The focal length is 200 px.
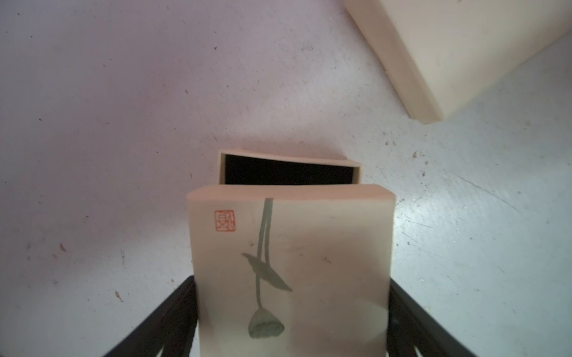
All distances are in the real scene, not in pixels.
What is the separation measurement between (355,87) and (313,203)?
0.299 ft

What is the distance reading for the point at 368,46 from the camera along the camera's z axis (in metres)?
0.129

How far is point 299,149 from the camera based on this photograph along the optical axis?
14.3cm

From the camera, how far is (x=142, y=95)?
0.151 m

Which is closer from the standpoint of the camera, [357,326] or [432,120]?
[357,326]

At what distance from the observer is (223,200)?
83 millimetres

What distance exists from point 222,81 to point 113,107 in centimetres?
9.0

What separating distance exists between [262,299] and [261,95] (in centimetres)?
11.7

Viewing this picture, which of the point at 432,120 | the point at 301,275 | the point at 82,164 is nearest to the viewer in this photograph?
the point at 301,275

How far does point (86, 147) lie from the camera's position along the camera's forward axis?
162mm

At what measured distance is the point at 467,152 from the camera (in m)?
0.132

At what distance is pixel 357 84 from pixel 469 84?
0.188ft

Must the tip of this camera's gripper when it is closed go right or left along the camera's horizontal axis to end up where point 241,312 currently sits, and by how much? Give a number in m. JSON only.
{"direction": "left", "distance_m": 0.020}

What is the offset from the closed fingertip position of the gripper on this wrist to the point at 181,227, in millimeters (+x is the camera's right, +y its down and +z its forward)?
(-86, -11, 67)

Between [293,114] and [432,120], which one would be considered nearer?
[432,120]

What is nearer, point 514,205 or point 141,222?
point 514,205

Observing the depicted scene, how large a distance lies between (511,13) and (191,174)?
0.199 meters

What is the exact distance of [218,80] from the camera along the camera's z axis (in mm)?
143

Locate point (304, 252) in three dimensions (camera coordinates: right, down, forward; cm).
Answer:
(0.7, 3.0, 8.3)

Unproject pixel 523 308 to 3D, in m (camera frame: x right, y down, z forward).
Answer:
(0.169, 0.089, 0.142)

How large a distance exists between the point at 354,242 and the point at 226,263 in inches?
2.15

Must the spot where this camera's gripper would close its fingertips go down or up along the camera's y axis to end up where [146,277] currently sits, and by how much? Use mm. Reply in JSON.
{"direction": "down", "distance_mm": 32}

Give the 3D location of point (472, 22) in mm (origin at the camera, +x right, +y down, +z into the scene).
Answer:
(86, -67, 92)

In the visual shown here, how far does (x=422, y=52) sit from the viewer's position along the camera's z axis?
0.098m

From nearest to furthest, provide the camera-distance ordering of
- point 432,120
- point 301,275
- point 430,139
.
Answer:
point 301,275
point 432,120
point 430,139

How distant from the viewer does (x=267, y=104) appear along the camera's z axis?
0.464ft

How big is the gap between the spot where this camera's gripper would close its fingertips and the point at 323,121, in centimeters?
9.9
